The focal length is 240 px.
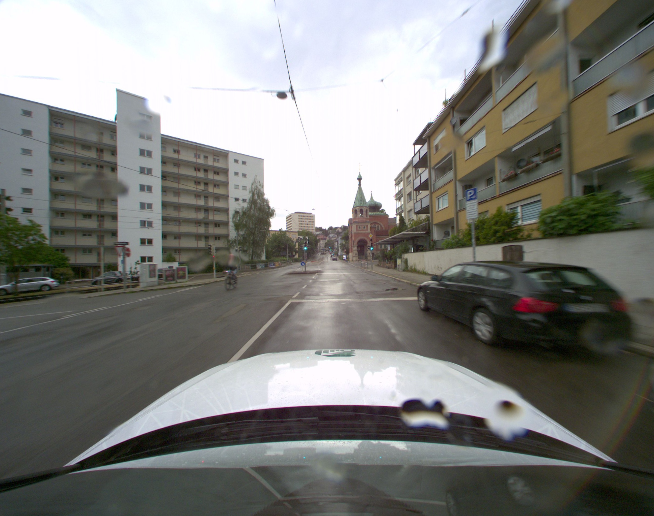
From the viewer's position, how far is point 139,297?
11189mm

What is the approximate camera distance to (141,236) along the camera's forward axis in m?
37.5

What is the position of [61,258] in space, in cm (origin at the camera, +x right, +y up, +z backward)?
(-3766, -31, -3412)

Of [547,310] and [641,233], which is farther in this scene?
[641,233]

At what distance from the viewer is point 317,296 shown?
9.25 meters

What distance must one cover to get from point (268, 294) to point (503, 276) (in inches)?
321

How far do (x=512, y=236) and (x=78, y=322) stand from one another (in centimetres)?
1598

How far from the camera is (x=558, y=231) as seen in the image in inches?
311

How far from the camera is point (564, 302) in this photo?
3395 millimetres

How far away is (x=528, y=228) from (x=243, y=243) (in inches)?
1696

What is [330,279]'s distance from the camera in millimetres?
16361

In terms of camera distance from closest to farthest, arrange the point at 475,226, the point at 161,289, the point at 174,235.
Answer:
the point at 475,226 → the point at 161,289 → the point at 174,235

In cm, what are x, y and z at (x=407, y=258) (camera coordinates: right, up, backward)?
(706, -19, -2287)

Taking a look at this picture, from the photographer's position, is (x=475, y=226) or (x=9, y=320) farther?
(x=475, y=226)

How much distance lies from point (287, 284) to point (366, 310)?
769cm

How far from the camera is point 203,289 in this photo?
12878mm

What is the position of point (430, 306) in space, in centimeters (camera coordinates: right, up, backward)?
(277, -138, -687)

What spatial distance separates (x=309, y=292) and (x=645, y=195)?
946cm

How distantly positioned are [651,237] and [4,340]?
13944 millimetres

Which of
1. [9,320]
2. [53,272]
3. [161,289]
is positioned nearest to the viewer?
[9,320]

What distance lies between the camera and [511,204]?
14.2 meters

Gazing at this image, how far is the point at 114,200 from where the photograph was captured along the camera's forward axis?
1635 inches

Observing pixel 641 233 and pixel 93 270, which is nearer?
pixel 641 233
